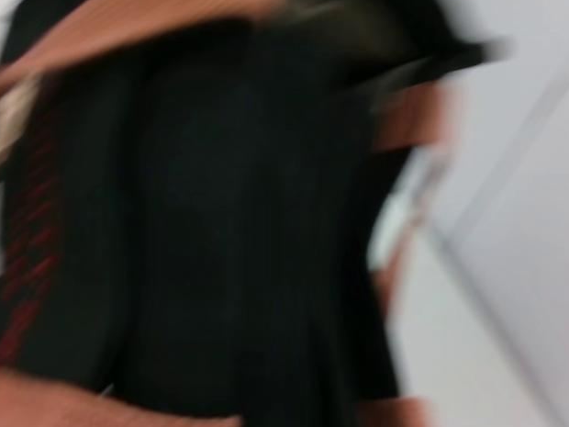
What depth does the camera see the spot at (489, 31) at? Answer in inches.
About 22.9 in
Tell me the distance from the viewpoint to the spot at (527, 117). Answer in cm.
About 52.4 cm
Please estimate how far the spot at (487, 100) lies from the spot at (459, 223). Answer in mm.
About 131 mm
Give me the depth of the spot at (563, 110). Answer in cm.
About 48.8 cm
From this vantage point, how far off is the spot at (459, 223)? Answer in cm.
About 59.7 cm
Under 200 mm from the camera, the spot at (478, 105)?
No
